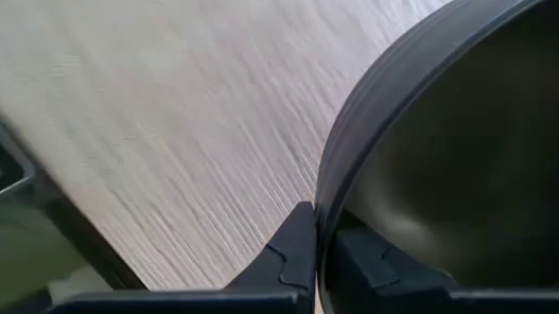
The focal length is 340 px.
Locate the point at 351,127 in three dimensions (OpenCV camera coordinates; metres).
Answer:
(0.019, -0.008, 0.091)

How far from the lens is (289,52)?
202 mm

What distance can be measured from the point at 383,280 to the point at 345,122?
0.049 metres

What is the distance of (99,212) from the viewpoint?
0.233 metres

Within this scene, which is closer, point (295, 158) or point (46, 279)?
point (295, 158)

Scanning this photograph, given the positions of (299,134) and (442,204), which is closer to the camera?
(442,204)

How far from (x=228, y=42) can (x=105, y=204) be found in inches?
5.29

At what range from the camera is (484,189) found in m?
0.138

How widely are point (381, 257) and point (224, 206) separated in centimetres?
17.6

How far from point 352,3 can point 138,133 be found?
0.150 metres

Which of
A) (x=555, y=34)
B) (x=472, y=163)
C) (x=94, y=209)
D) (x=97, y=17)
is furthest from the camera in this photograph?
(x=94, y=209)

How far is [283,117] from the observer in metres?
0.214

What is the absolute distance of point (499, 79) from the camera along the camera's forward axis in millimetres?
118

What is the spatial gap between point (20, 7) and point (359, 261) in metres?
0.225

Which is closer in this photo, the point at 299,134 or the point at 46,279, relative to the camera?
the point at 299,134

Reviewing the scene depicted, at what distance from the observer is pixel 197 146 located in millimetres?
219

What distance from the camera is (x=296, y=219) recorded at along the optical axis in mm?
90

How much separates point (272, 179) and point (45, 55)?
152mm

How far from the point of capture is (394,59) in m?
0.092

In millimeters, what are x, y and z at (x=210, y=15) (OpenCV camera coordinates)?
(-39, -80, 194)

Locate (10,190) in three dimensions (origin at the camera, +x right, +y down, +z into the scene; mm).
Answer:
(-167, 21, 216)

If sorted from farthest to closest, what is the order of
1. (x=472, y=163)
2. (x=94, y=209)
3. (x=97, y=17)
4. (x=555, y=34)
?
(x=94, y=209)
(x=97, y=17)
(x=472, y=163)
(x=555, y=34)

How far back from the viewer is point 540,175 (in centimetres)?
13.4
